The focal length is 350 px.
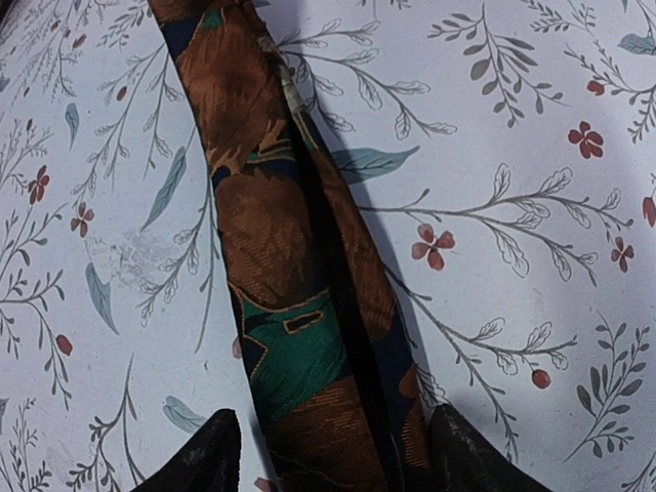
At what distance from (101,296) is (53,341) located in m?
0.038

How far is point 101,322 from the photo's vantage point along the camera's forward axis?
4.51 inches

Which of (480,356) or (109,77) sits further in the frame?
(109,77)

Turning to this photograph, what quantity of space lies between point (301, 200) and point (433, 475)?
0.282 ft

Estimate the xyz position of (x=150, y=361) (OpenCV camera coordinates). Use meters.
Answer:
(-0.064, 0.042, 0.109)

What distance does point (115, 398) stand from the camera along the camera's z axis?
0.108m

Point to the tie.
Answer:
[297,256]

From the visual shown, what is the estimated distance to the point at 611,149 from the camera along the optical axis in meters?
0.105

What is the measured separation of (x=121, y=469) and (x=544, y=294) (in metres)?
0.170

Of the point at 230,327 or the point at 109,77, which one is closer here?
the point at 230,327

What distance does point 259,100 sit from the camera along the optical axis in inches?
4.19

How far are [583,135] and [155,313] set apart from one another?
0.175 m

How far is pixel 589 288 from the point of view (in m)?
0.097

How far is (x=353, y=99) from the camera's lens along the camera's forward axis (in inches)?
4.73

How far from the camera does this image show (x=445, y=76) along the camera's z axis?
4.66 inches

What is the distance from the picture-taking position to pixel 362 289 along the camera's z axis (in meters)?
0.098

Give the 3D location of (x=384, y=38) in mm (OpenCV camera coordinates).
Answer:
(22, -84, 125)
